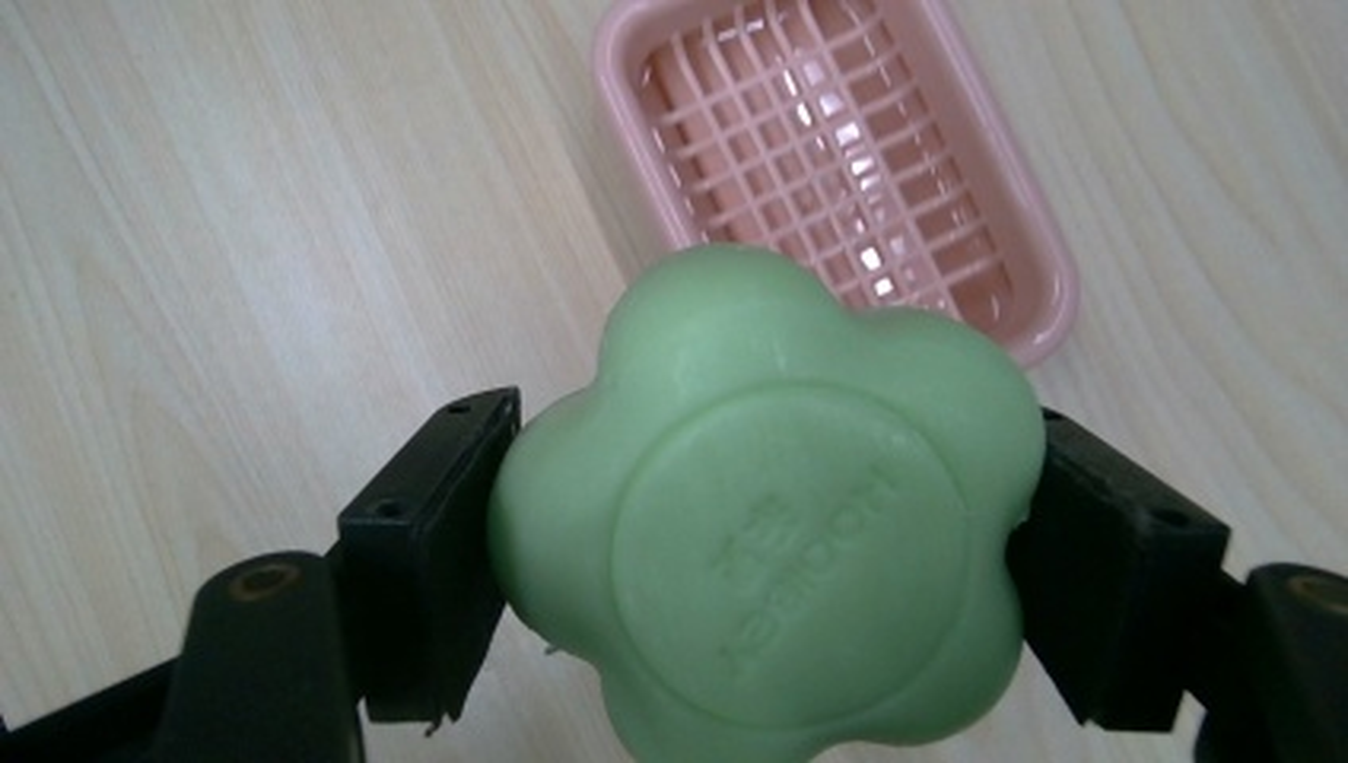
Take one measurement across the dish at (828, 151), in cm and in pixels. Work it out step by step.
Real size ≈ 11.3 cm
Opposite edges: (595, 51), (1043, 204)
Apparent size = √((1043 − 595)² + (204 − 51)²) = 473 px
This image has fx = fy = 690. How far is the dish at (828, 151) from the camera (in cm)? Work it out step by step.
Depth = focal length × real size ÷ apparent size = 690 × 11.3 ÷ 473 = 16.5 cm
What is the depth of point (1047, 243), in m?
0.164
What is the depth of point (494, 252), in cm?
19.5
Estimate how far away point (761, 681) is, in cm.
7.1
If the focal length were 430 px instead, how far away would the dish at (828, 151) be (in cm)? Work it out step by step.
Depth = focal length × real size ÷ apparent size = 430 × 11.3 ÷ 473 = 10.3 cm
